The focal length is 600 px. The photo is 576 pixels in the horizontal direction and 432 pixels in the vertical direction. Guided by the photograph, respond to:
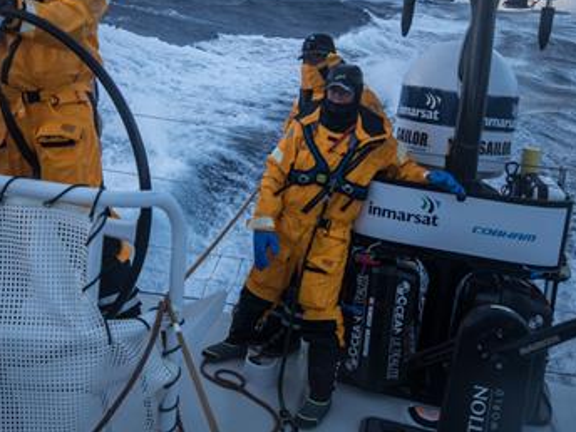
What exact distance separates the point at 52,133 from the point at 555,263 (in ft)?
6.15

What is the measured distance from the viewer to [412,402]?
8.34 feet

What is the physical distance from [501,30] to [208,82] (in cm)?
1082

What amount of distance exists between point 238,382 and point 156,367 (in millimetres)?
1233

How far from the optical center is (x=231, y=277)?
4.07 m

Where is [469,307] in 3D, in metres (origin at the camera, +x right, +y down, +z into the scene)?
(0.69, 0.33, 2.44)

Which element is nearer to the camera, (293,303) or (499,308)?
(499,308)

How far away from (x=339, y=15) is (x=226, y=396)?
15938 millimetres

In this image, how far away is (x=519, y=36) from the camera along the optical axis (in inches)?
598

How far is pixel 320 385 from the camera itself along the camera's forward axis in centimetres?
233

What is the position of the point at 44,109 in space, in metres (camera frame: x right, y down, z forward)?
(-0.78, -0.34, 1.82)

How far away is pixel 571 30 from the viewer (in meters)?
17.5

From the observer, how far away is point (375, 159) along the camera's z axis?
2389 mm

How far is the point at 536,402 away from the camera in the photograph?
7.93 feet

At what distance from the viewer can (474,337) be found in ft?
3.87

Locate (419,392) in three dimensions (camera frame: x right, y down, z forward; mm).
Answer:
(510, 680, 2552)

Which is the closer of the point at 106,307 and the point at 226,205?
the point at 106,307

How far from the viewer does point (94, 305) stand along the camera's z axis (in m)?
1.12

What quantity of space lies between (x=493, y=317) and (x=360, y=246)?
4.60 ft

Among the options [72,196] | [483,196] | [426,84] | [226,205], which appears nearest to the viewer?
[72,196]

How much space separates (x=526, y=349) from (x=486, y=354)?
7cm

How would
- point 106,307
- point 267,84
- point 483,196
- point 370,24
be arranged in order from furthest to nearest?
point 370,24 > point 267,84 > point 483,196 > point 106,307

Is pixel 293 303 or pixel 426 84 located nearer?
pixel 293 303
